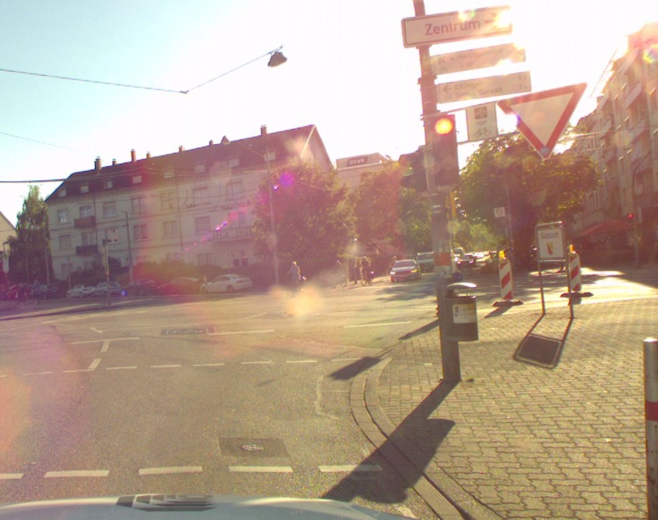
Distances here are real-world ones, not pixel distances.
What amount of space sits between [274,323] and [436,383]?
7.87 meters

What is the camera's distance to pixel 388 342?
11237mm

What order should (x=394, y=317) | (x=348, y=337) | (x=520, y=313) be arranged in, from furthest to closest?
(x=394, y=317)
(x=520, y=313)
(x=348, y=337)

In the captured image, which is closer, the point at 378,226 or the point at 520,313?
the point at 520,313

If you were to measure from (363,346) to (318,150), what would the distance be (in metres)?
65.2

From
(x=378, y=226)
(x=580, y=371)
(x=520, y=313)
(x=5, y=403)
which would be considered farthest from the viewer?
(x=378, y=226)

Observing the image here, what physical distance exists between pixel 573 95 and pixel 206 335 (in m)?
8.14

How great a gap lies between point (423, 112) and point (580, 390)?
11.3 feet

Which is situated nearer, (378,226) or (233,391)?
(233,391)

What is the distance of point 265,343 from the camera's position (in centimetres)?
1132

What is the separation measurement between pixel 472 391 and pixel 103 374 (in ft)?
16.0

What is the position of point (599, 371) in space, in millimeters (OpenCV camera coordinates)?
(2791, 1228, 7629)

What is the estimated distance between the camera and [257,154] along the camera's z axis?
69255 mm

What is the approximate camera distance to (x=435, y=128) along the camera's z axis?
24.7 ft

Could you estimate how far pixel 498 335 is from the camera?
10.8 metres

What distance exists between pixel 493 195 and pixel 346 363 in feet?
122

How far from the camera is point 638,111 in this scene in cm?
5610

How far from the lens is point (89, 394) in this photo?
6.79 m

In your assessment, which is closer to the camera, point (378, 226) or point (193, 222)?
point (193, 222)

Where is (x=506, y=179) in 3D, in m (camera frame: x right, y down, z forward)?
(11.00, -5.30, 44.78)

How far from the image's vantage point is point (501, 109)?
7.46 metres

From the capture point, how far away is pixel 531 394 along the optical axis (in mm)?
6817

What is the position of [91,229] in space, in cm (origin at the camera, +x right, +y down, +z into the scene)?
(-3126, -409, 7302)
